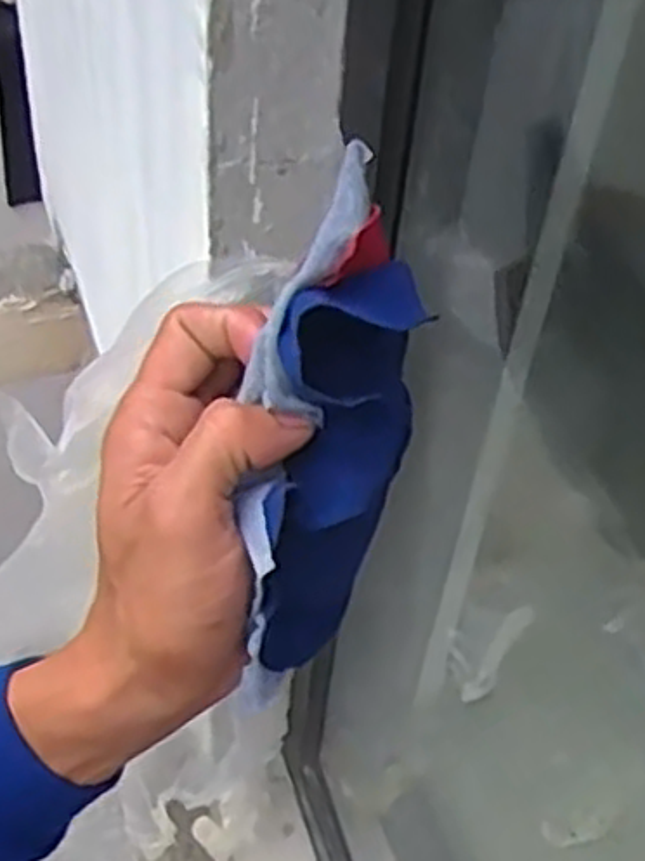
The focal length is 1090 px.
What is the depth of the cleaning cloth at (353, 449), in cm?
34.1
